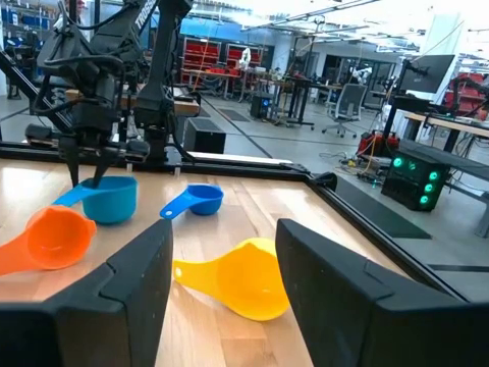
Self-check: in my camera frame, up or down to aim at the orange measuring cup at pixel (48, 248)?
down

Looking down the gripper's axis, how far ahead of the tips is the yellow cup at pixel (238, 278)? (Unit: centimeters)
19.6 cm

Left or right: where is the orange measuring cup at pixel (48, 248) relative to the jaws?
left

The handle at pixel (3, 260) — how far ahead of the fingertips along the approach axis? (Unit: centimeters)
21.0 cm

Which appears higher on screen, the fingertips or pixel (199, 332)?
the fingertips

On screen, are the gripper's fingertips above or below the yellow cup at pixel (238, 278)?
above

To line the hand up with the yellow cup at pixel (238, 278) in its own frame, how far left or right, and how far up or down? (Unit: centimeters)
3.5 cm right and 16.2 cm down

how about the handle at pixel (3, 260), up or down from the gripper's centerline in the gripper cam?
down

